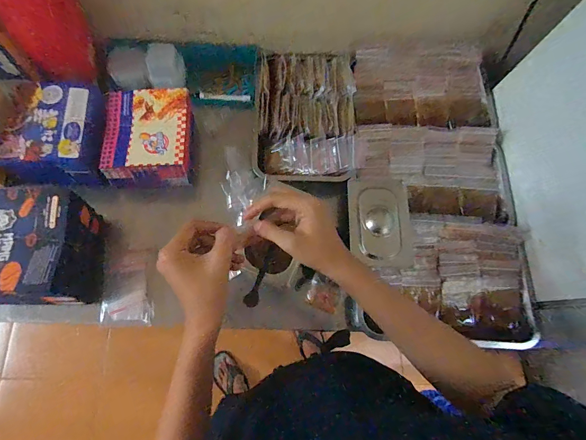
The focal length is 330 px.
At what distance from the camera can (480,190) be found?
2.324ft

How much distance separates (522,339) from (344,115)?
52.4cm

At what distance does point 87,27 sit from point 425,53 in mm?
713

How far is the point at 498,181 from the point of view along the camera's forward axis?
724 millimetres

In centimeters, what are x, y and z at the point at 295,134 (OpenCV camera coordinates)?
(0.1, -17.7, 69.4)

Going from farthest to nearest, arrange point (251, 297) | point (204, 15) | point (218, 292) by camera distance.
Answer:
point (204, 15), point (251, 297), point (218, 292)

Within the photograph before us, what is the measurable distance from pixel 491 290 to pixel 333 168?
0.364m

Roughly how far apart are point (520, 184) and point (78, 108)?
86.2 cm

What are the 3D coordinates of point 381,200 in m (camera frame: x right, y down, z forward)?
(0.166, -0.037, 0.666)

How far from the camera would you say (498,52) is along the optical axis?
0.723 metres

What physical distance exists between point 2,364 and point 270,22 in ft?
5.246

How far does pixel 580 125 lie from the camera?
21.37 inches

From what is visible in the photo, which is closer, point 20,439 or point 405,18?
point 405,18

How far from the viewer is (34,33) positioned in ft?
1.914

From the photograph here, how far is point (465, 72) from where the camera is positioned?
77.9 cm

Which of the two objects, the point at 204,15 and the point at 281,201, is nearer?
the point at 281,201

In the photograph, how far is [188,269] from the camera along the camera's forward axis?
0.351 m

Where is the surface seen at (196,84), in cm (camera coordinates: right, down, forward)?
(-22.6, -31.1, 74.4)

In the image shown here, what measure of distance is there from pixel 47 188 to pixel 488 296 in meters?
0.805

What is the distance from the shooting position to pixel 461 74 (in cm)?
78.1

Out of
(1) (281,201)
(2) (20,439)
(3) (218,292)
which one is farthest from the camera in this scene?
(2) (20,439)

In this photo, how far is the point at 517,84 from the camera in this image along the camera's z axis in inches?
27.31
